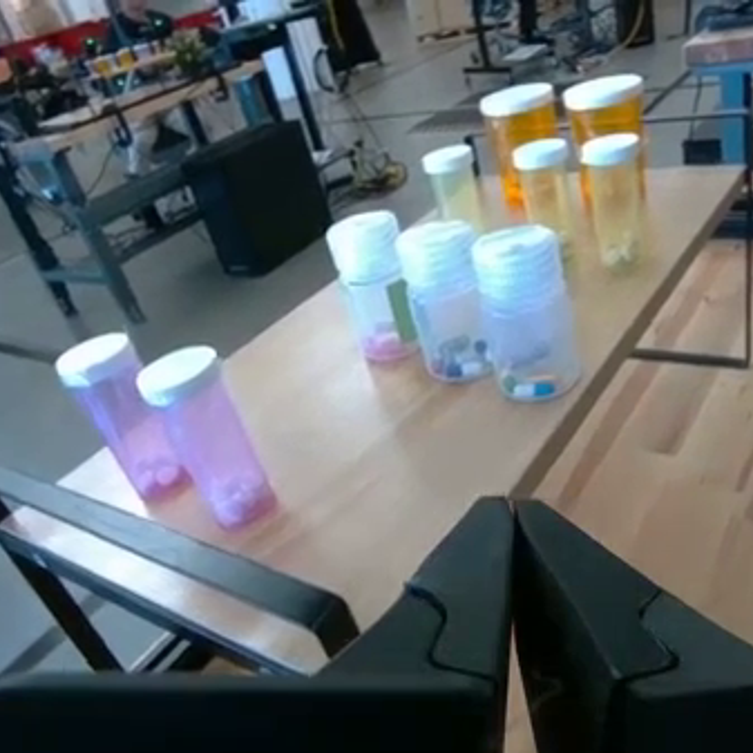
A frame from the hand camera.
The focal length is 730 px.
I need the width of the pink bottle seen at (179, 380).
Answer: ~2.3 cm
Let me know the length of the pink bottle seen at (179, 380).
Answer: ~6.3 cm
